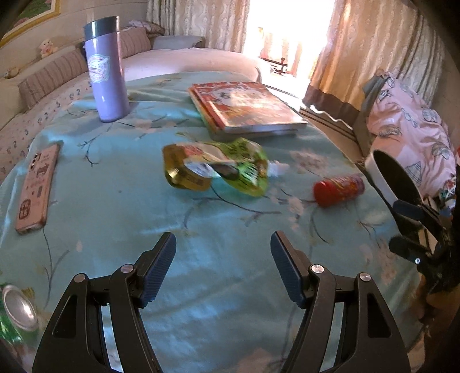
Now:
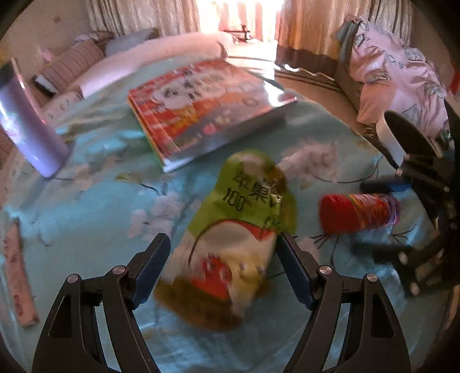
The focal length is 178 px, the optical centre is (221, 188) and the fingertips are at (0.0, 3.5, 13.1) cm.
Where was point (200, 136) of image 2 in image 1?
[244, 124]
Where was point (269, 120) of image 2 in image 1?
[286, 131]
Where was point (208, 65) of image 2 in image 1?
[252, 85]
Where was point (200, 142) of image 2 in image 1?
[244, 126]
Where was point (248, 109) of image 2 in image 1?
[274, 119]
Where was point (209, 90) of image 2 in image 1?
[251, 102]
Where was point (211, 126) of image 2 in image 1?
[251, 121]
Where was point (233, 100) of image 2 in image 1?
[265, 112]
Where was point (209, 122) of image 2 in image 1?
[249, 118]
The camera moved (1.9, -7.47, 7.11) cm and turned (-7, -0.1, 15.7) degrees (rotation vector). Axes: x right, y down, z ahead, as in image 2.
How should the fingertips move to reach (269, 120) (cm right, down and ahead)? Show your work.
In image 1: (286, 131)
Lens distortion: too large to triangulate
Depth ≈ 17.4 cm
Right of the camera ≈ 5.1 cm
Down from the camera ≈ -7.3 cm
Offset = (right, down, depth) − fingertips = (5.1, -7.3, 17.4) − (0.0, 3.5, 13.1) = (5.1, -10.8, 4.3) cm
Is that point where the fingertips would close? no
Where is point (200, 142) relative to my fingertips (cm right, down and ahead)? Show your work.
In image 1: (244, 126)
Lens distortion: too large to triangulate
Depth ≈ 13.9 cm
Right of the camera = (x − centre x) × depth / focal length = (200 − 221) × 13.9 / 178 = -1.6 cm
Down from the camera = (y − centre y) × depth / focal length = (142 − 188) × 13.9 / 178 = -3.6 cm
Offset = (right, down, depth) − fingertips = (-1.6, -3.6, 13.9) − (0.0, 3.5, 13.1) = (-1.6, -7.1, 0.8) cm
Is that point where the fingertips would close? no
